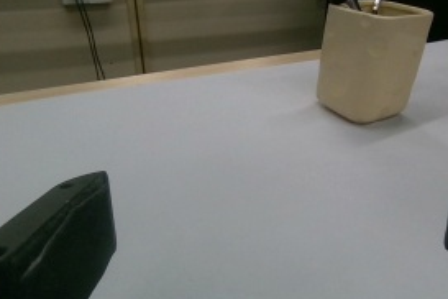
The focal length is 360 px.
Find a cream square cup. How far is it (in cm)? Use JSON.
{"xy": [373, 43], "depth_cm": 32.0}
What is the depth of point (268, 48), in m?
1.821
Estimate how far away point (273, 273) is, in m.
0.206
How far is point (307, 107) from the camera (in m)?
0.399
